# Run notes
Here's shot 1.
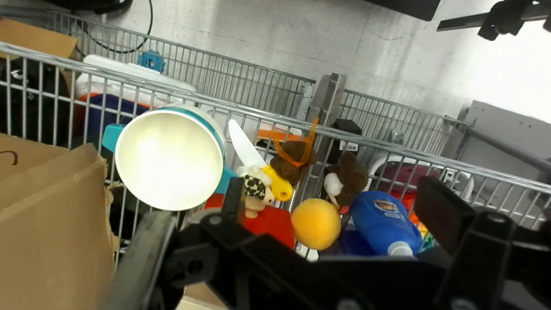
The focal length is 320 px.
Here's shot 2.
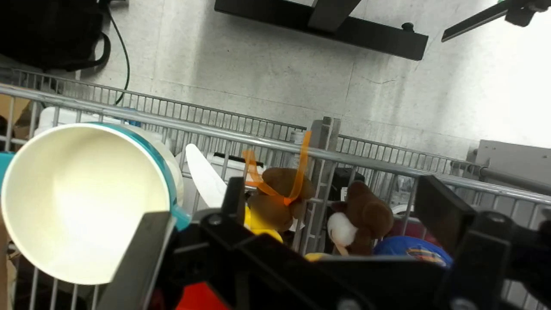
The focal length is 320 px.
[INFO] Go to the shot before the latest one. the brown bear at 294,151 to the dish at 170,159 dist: 16.8cm
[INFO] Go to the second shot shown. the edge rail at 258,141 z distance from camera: 29.3cm
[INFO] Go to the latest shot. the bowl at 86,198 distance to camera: 29.5cm
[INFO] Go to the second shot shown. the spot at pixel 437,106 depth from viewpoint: 101.6cm
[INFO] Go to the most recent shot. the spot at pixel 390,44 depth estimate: 90.2cm
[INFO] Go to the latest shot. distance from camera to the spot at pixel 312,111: 101.7cm
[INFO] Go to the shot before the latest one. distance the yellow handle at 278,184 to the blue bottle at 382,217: 13.7cm
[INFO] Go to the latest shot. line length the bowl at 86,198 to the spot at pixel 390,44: 86.7cm
